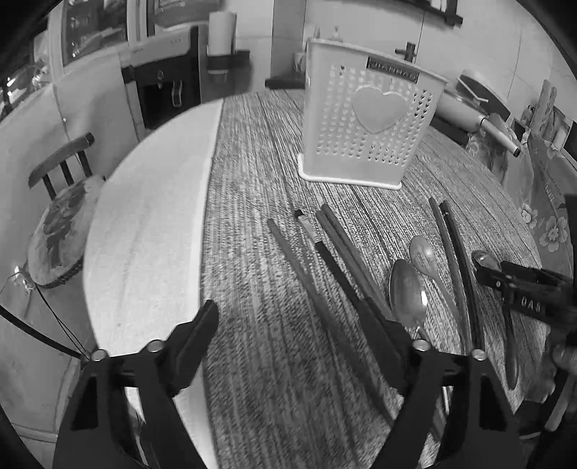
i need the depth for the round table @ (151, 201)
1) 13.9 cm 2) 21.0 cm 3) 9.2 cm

2

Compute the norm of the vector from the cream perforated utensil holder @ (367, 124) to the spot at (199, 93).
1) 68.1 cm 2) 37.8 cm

1

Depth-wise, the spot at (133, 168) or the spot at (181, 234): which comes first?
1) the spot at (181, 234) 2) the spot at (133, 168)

1

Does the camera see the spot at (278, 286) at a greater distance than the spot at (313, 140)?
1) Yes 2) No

2

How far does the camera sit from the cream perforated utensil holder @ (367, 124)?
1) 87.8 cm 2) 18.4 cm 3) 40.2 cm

2

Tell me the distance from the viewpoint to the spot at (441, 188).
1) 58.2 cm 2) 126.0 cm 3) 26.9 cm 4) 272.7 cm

3

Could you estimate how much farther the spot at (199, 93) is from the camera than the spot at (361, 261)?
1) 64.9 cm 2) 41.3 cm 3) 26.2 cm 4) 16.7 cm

2

